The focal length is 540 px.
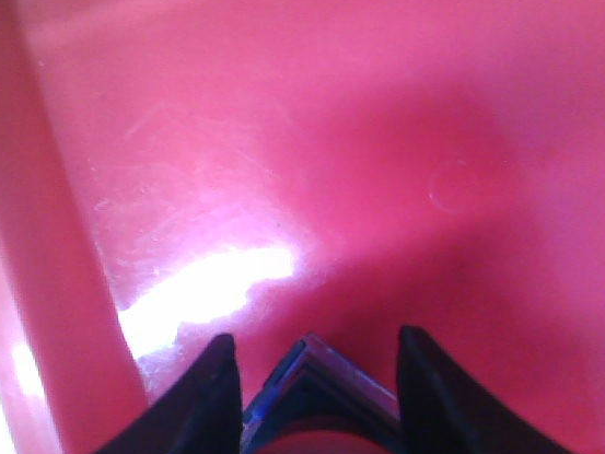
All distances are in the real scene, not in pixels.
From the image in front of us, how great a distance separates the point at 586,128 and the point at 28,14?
0.179 m

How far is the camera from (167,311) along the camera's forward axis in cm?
17.1

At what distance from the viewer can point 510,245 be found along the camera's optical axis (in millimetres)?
168

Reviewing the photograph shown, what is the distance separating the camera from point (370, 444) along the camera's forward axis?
0.091m

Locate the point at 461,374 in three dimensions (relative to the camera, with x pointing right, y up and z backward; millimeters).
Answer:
(27, -25, -91)

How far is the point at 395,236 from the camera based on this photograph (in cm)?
16.9

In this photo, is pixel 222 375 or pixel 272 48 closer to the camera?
pixel 222 375

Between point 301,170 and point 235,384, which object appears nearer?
point 235,384

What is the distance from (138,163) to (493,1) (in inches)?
4.82

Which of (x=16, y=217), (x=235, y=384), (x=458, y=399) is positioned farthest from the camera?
(x=16, y=217)

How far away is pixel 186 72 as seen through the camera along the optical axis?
172 millimetres

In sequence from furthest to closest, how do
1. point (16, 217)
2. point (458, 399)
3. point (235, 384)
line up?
point (16, 217), point (235, 384), point (458, 399)

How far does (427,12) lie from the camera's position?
0.555 feet

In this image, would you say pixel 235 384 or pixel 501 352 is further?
pixel 501 352

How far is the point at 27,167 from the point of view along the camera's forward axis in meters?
0.161

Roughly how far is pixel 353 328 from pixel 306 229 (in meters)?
0.035

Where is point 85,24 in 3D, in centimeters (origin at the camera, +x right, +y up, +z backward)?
(-6.8, 6.4, -17.3)

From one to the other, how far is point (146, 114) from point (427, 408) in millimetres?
126

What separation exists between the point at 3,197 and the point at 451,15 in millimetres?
142

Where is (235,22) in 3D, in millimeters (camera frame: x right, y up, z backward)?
(-21, 65, -172)

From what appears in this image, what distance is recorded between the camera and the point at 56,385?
0.147m

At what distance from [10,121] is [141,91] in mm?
38

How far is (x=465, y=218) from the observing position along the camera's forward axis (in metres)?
0.169
